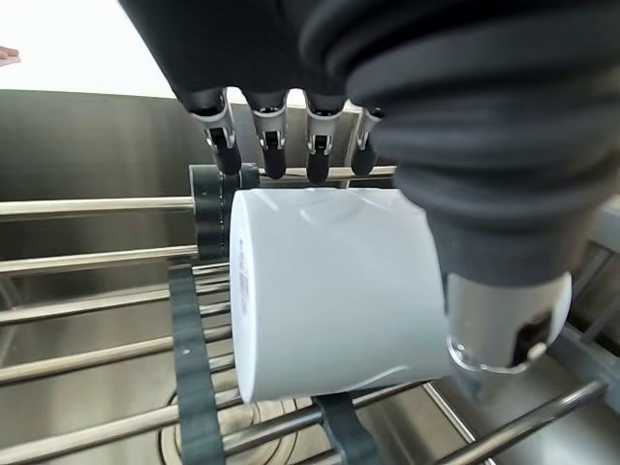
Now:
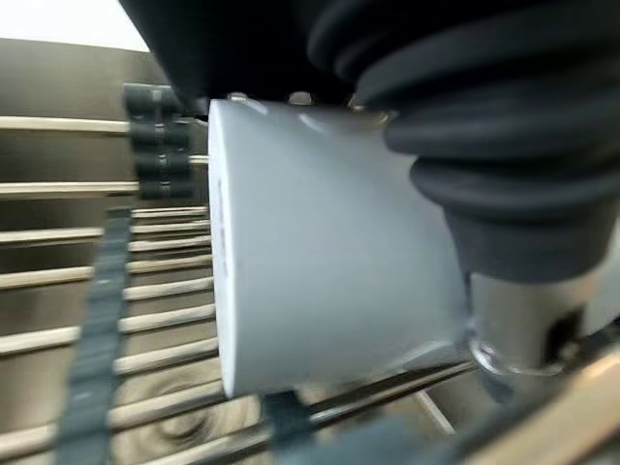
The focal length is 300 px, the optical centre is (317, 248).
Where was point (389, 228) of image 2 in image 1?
[421, 317]
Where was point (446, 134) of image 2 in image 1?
on the gripper
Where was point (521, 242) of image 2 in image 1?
on the gripper
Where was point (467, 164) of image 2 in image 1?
on the gripper
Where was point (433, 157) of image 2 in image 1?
on the gripper
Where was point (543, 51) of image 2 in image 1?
on the gripper
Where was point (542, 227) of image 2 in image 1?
on the gripper
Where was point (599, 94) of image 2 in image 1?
on the gripper
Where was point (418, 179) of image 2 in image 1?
on the gripper
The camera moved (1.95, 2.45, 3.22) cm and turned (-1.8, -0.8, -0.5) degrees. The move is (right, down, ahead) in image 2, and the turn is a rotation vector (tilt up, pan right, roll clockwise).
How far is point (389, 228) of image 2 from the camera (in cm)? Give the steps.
Same point in image 1: (421, 317)
Lens distortion: small
Without the rotation = (421, 317) rotated by (1.8, 0.8, 0.5) degrees = (424, 308)
Disparity in y = 308 - 228 = 80 px
Pixels from centre = 308 - 248 = 60 px
Depth = (focal length * move down - pixels from centre * move ahead) / disparity = (300 * 2.45 - 60 * 3.22) / 80 = (735 - 193.2) / 80 = 541.8 / 80 = 6.8 cm
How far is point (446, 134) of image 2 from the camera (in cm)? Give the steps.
Same point in image 1: it moves with the camera, so can't triangulate
Depth ~ 5.2 cm
